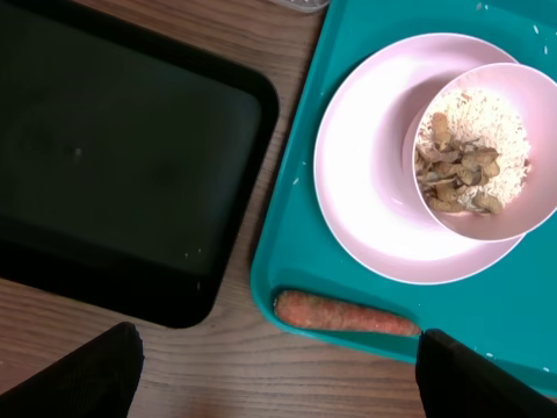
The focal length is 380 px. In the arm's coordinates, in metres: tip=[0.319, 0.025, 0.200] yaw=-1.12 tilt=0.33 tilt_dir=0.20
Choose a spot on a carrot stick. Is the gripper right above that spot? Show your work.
Carrot stick: pixel (306, 311)
Where the gripper would land: (258, 217)
Offset right in the picture ≈ 0.036 m
Offset up in the picture ≈ -0.068 m
Picture right, in the arm's axes = (cos(yaw), sin(yaw)) = (cos(-1.12), sin(-1.12)) = (0.436, -0.900)
Picture up, in the arm's axes = (-sin(yaw), cos(yaw)) = (0.900, 0.436)
Move = offset right × picture right + offset up × picture up = 0.036 × (0.436, -0.900) + (-0.068) × (0.900, 0.436) = (-0.046, -0.062) m
New position = tip + move = (0.319, 0.025) + (-0.046, -0.062) = (0.273, -0.037) m
Distance to move = √((-0.046)² + (-0.062)²) = 0.077 m
Lined up (within 0.02 m)? 0.077 ≥ 0.02, so no
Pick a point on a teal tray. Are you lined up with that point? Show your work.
Teal tray: pixel (533, 312)
Where the gripper would land: (258, 217)
Offset right in the picture ≈ 0.242 m
Offset up in the picture ≈ -0.086 m
Picture right, in the arm's axes = (cos(yaw), sin(yaw)) = (cos(-1.12), sin(-1.12)) = (0.436, -0.900)
Picture up, in the arm's axes = (-sin(yaw), cos(yaw)) = (0.900, 0.436)
Move = offset right × picture right + offset up × picture up = 0.242 × (0.436, -0.900) + (-0.086) × (0.900, 0.436) = (0.028, -0.255) m
New position = tip + move = (0.319, 0.025) + (0.028, -0.255) = (0.347, -0.230) m
Distance to move = √(0.028² + (-0.255)²) = 0.257 m
Lined up (within 0.02 m)? 0.257 ≥ 0.02, so no
